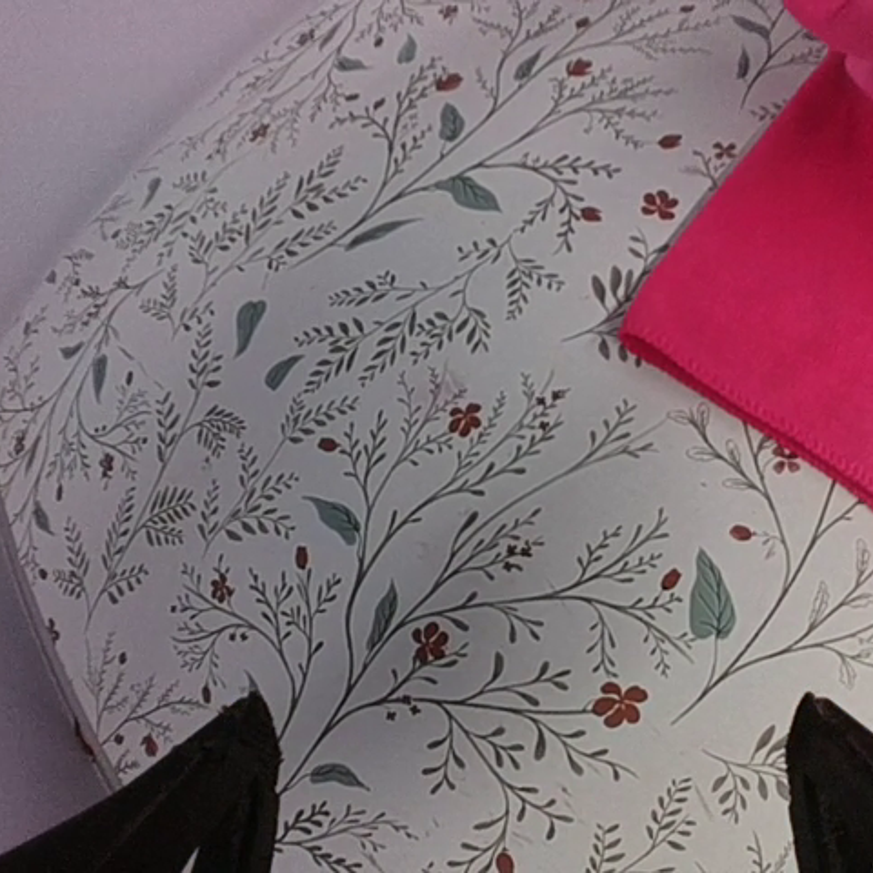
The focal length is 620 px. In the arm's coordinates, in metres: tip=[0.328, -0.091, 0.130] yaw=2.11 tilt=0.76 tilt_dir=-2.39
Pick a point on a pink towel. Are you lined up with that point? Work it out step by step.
Pink towel: at (846, 299)
Spot straight below the gripper: (602, 668)
Gap right in the picture ≈ 0.106 m
Gap up in the picture ≈ 0.137 m
Picture right, in the arm's axes = (cos(yaw), sin(yaw)) = (cos(2.11), sin(2.11)) = (-0.513, 0.858)
Picture up, in the arm's axes = (-sin(yaw), cos(yaw)) = (-0.858, -0.513)
Move = gap right * picture right + gap up * picture up = 0.106 * (-0.513, 0.858) + 0.137 * (-0.858, -0.513) = (-0.172, 0.021) m
Goal = tip + move = (0.328, -0.091) + (-0.172, 0.021) = (0.156, -0.070) m
Length of the move = sqrt((-0.172)^2 + 0.021^2) = 0.173 m
Lined up (within 0.02 m)? 0.173 >= 0.02, so no
